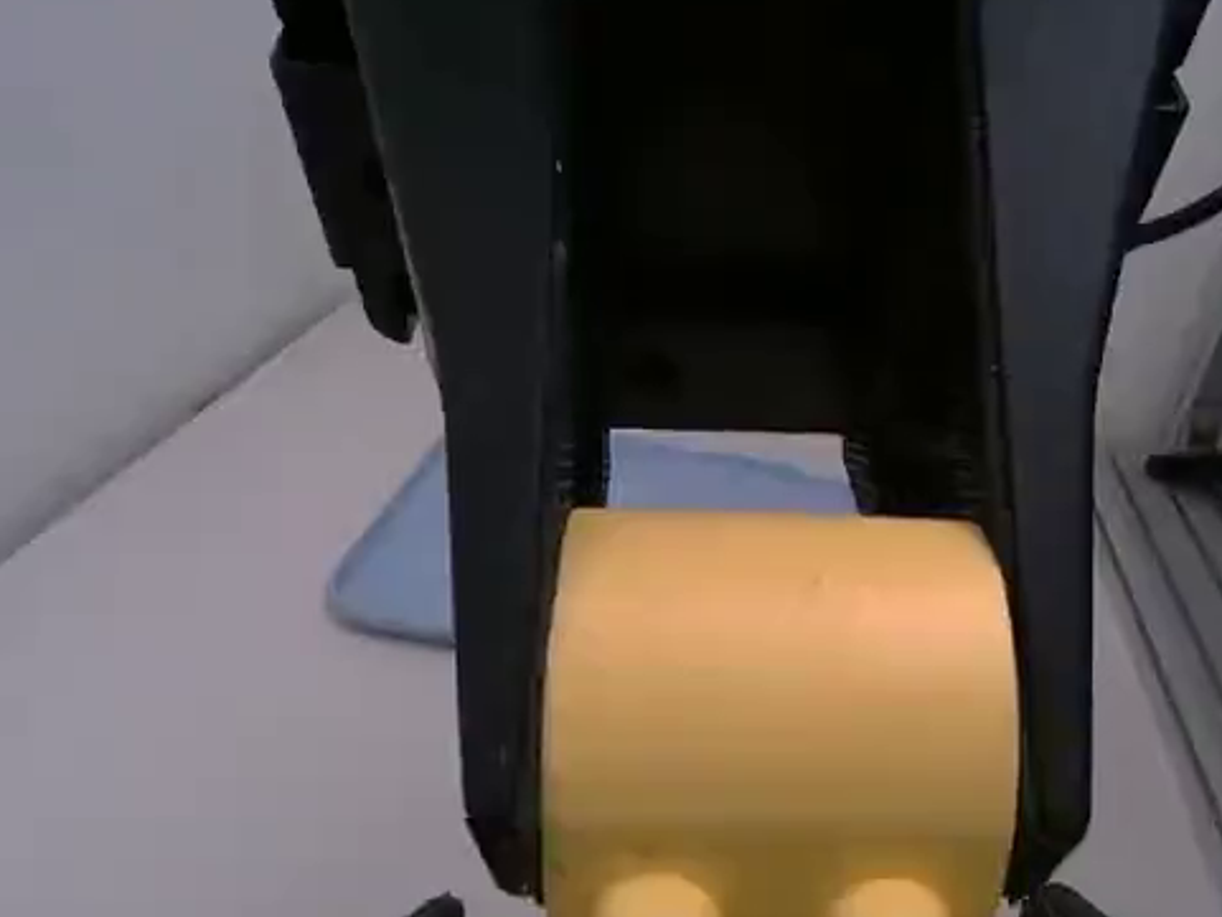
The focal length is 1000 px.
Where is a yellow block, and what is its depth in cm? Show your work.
Pixel: (783, 689)
Opposite edges: (546, 842), (1010, 847)
Apparent size = √((1010 - 546)² + (847 - 842)²) = 464 px
Actual size ≈ 3.0 cm
Distance = focal length × actual size / apparent size = 1000 × 3.0 / 464 = 6.5 cm
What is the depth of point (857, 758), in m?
0.06
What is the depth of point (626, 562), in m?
0.07
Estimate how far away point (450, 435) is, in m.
0.07
